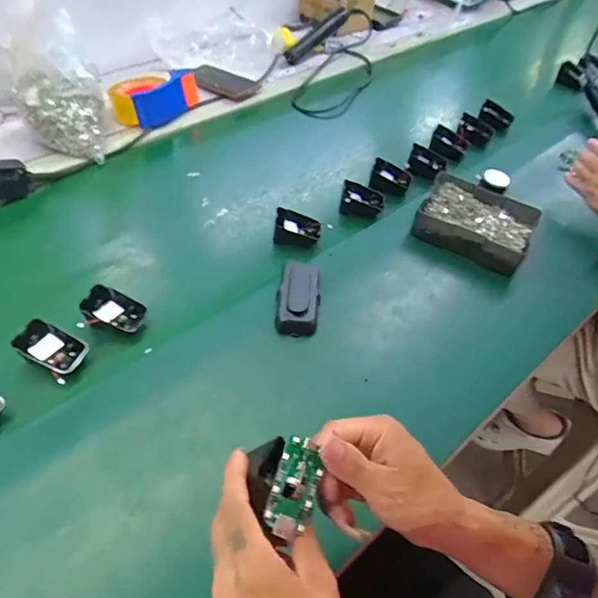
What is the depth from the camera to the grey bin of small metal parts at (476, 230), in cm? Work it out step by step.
Opposite edges: (420, 204), (529, 248)
Physical size parallel to the image plane: about 17.2 cm
Apparent size = sqrt((529 - 420)^2 + (248 - 204)^2) = 118 px
Focal length: about 500 px
Depth = focal length * physical size / apparent size = 500 * 17.2 / 118 = 72.9 cm
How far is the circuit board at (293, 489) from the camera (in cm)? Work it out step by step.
Opposite edges: (310, 439), (279, 539)
Physical size parallel to the image plane: about 7.0 cm
Apparent size = sqrt((310 - 279)^2 + (539 - 439)^2) = 105 px
Depth = focal length * physical size / apparent size = 500 * 7.0 / 105 = 33.3 cm
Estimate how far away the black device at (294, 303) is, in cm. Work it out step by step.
Opposite edges: (302, 263), (293, 337)
Physical size parallel to the image plane: about 9.2 cm
Apparent size = sqrt((302 - 293)^2 + (337 - 263)^2) = 75 px
Depth = focal length * physical size / apparent size = 500 * 9.2 / 75 = 61.3 cm
